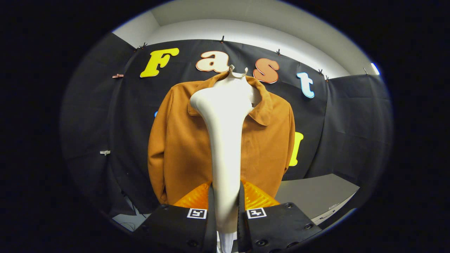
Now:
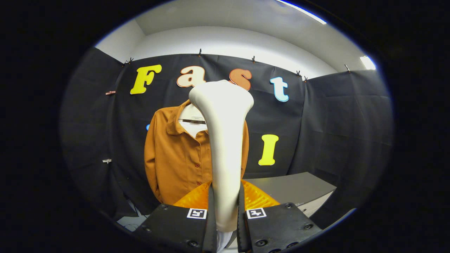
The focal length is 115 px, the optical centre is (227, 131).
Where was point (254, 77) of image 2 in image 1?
[281, 69]
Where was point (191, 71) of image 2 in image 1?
[213, 56]
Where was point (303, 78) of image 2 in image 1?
[325, 78]
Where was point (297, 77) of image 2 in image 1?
[319, 76]
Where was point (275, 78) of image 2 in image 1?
[301, 73]
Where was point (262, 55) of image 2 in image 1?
[285, 50]
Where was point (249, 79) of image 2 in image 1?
[276, 70]
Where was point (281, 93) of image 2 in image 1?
[307, 89]
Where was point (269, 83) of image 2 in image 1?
[295, 77]
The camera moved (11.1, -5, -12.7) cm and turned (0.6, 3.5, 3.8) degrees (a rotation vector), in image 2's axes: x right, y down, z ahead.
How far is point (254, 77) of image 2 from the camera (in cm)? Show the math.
In image 1: (281, 69)
Lens distortion: too large to triangulate
Estimated depth ≈ 86.6 cm
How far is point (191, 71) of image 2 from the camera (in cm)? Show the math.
In image 1: (213, 56)
Lens distortion: too large to triangulate
Estimated depth ≈ 78.3 cm
